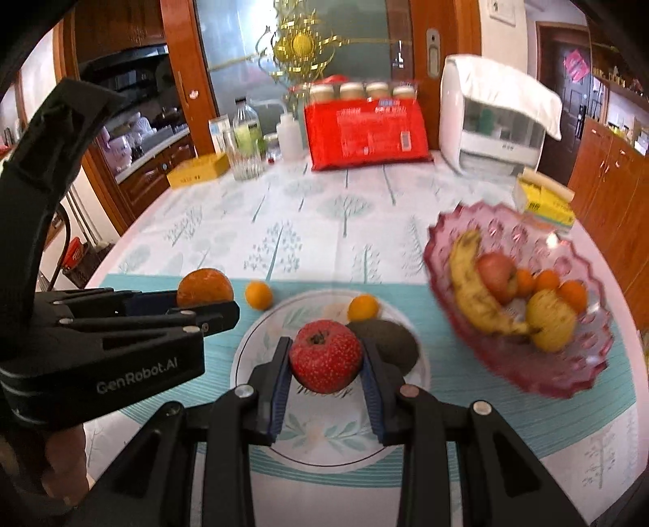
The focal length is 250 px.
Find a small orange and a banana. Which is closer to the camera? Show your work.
Small orange: pixel (362, 307), depth ≈ 25.0 cm
Banana: pixel (474, 283), depth ≈ 21.1 cm
Comparison: 21.1 < 25.0
Answer: banana
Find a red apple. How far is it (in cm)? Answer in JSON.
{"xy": [325, 356], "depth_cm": 9.5}
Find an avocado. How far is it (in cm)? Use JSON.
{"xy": [391, 338], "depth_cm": 19.7}
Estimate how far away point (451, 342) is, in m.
0.24
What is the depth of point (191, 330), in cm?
8.4
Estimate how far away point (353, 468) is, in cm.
16.7
